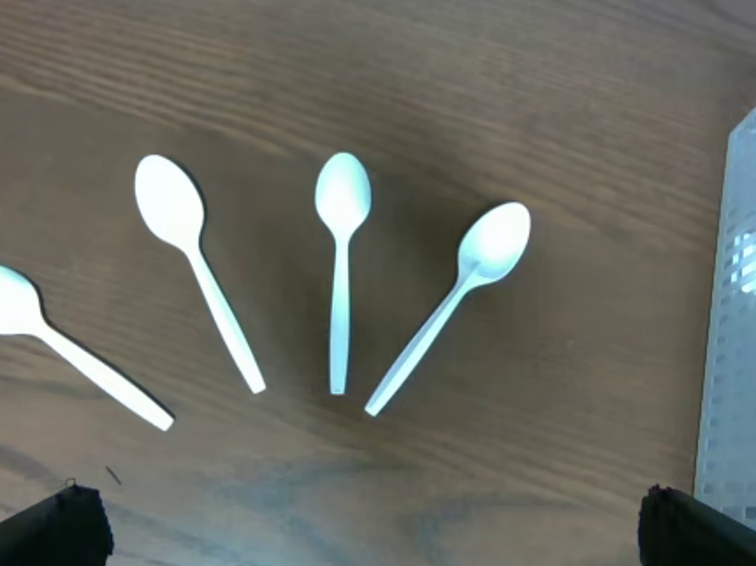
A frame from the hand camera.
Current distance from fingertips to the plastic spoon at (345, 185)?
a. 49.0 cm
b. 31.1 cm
b
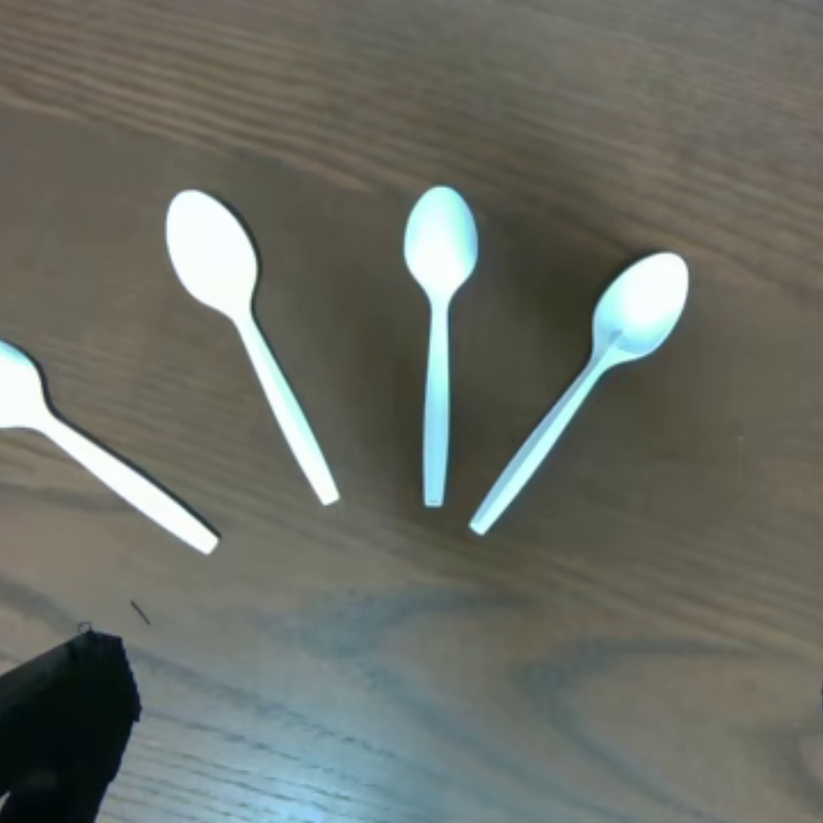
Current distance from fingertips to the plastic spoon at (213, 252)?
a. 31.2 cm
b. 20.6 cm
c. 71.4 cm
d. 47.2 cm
a
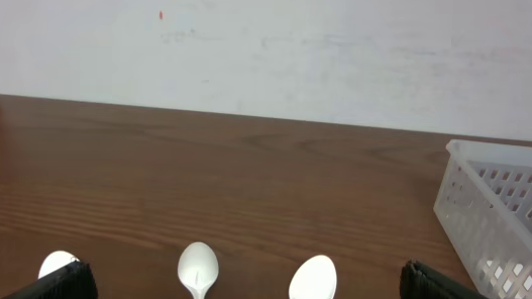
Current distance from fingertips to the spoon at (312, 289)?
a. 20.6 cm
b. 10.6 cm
a
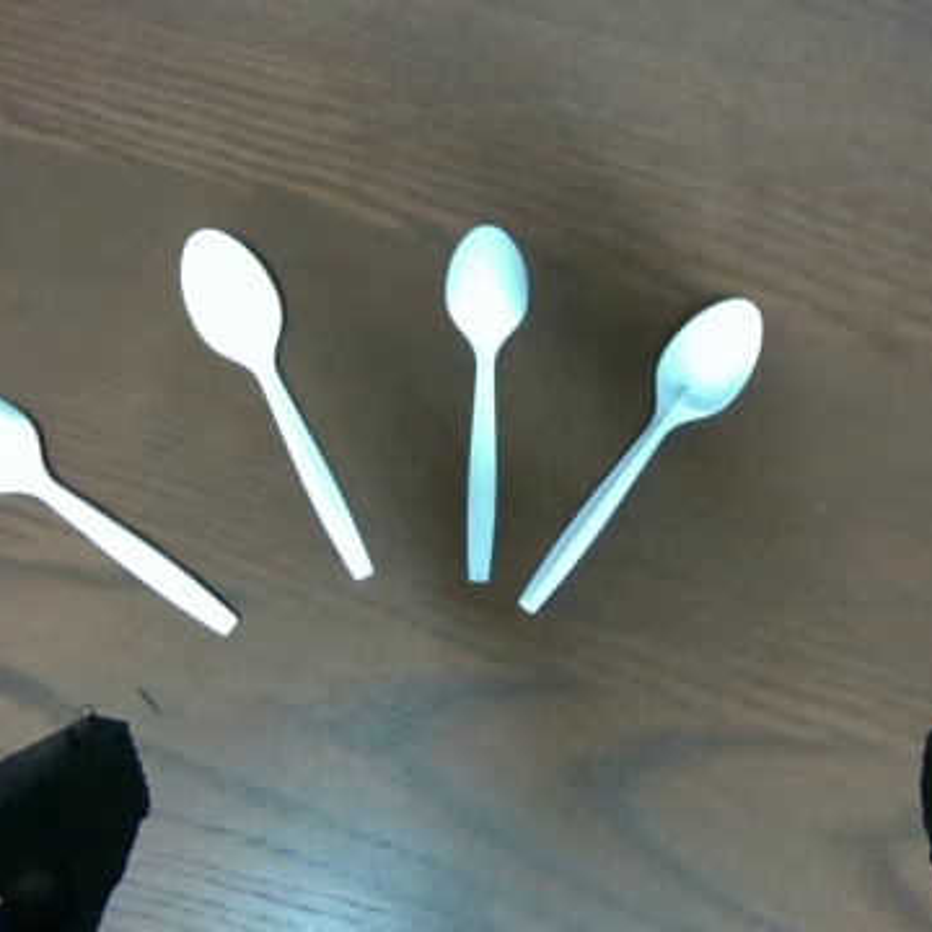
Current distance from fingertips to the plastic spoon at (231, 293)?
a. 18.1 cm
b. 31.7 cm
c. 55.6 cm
b
